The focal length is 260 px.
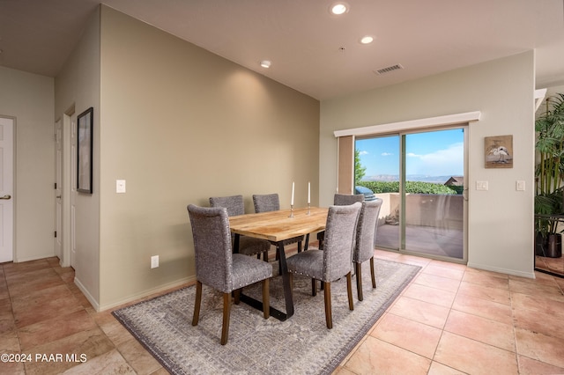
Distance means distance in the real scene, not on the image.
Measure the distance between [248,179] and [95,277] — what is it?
6.49ft

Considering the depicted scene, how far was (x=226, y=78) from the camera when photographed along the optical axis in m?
3.30

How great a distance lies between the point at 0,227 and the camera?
3.47 meters

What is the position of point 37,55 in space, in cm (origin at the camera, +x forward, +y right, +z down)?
(309, -288, -155)

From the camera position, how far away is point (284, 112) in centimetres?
420

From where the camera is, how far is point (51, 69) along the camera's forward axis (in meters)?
3.45

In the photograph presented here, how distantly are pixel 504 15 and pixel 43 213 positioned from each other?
5.94 m

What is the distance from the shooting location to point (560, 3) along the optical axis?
218cm

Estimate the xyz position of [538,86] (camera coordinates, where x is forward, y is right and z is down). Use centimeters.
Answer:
(416, 408, -160)

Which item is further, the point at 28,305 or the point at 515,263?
the point at 515,263

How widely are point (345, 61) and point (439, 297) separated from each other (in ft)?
9.47

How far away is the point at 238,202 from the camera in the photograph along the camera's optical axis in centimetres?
322

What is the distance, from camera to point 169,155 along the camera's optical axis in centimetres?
275

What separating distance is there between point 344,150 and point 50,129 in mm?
4520

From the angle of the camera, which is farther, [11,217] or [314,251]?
[11,217]

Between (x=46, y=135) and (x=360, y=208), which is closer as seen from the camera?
(x=360, y=208)

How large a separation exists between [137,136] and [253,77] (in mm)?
1852

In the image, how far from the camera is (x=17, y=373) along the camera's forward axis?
5.10ft

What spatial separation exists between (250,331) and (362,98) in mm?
3919

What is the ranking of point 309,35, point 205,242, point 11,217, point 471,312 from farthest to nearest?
point 11,217, point 309,35, point 471,312, point 205,242

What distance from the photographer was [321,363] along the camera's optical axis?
1627mm

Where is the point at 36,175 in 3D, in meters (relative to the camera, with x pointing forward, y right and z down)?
(3.67, -3.44, -0.17)

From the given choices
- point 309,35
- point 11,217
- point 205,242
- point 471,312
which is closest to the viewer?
point 205,242
